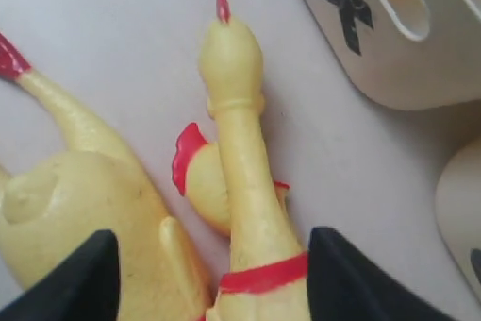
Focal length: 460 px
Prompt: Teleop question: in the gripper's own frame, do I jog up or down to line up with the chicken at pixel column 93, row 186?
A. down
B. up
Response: A.

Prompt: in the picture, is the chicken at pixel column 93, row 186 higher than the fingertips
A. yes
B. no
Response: A.

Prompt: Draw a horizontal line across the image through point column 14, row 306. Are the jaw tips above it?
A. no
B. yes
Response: B.

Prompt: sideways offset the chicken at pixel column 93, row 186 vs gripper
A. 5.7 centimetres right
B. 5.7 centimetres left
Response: B.

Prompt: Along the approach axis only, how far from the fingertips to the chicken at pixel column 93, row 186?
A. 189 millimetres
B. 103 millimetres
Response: B.

